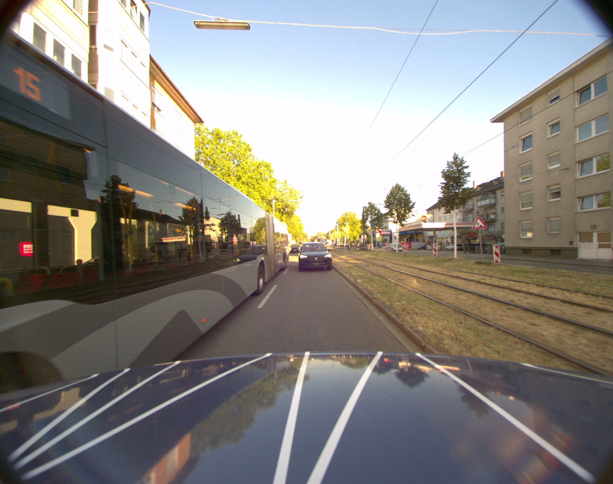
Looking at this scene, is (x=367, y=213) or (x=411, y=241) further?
(x=411, y=241)

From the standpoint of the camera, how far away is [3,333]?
1152 millimetres

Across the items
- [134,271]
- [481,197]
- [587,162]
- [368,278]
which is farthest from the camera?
[481,197]

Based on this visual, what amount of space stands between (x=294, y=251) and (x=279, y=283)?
2786 cm

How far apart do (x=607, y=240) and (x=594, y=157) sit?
6.00 meters

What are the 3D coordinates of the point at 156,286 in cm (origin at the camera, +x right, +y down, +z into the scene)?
(-195, 54, 278)

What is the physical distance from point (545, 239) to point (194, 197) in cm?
2707

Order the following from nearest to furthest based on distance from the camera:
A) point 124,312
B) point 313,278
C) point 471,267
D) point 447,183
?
point 124,312
point 313,278
point 471,267
point 447,183

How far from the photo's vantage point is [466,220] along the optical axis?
49140 millimetres

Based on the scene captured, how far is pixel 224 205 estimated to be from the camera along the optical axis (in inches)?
163

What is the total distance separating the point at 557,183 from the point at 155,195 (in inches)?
1077

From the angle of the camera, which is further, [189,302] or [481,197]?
[481,197]

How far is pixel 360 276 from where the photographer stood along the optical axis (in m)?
9.76

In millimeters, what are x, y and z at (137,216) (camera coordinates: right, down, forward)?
(-3723, -608, 4708)

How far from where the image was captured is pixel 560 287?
7.23 metres

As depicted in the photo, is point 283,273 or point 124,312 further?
point 283,273

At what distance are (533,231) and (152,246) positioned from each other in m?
28.2

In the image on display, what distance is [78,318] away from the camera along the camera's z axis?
146 centimetres

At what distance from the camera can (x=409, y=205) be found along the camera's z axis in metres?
24.0

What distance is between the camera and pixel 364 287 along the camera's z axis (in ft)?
22.9

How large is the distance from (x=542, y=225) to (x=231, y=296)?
87.3ft

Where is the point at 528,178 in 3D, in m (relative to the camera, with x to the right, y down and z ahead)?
(22.59, -6.74, 22.00)

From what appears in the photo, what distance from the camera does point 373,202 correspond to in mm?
34982
